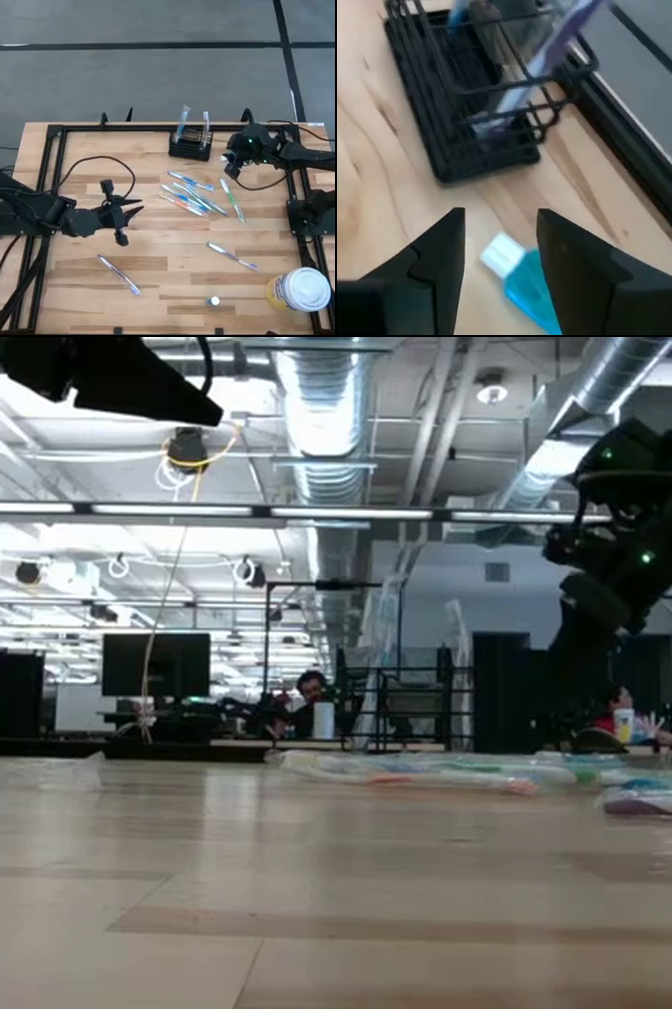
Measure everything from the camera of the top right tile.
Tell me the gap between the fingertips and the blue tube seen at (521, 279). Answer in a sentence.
The distance from the fingertips to the blue tube seen at (521, 279) is 8.5 centimetres.
